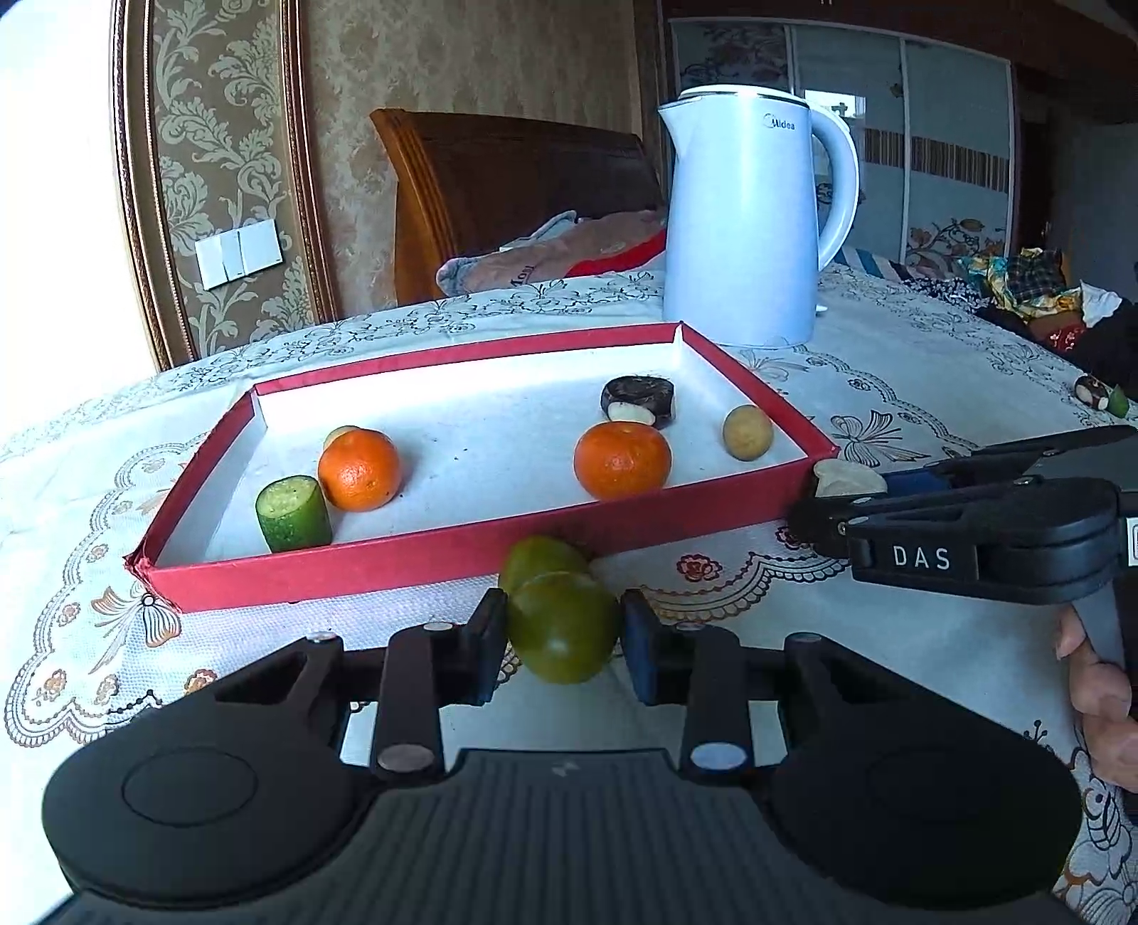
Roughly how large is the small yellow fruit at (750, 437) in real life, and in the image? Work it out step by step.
Actual size ≈ 2.9 cm
Endpoints: (730, 411), (763, 455)
Apparent size = √((763 - 730)² + (455 - 411)²) = 55 px
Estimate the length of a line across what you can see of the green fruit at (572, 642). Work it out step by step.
Actual size ≈ 3.2 cm
Endpoints: (543, 574), (588, 680)
Apparent size = √((588 - 543)² + (680 - 574)²) = 115 px
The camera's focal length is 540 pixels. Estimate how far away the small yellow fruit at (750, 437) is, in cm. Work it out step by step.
Depth = focal length × actual size / apparent size = 540 × 2.9 / 55 = 28.5 cm
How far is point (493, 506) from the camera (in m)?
0.256
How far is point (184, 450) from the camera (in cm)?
33.1
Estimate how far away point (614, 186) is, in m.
2.000
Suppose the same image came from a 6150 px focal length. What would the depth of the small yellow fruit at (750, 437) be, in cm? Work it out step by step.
Depth = focal length × actual size / apparent size = 6150 × 2.9 / 55 = 324.3 cm
